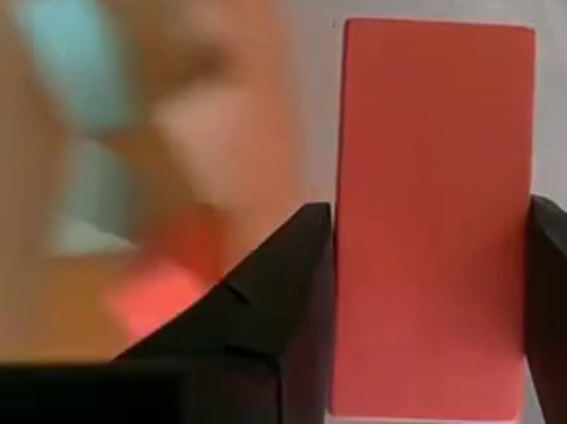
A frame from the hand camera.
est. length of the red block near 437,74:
60 millimeters
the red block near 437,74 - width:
28 millimeters
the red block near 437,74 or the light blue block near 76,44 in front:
the red block
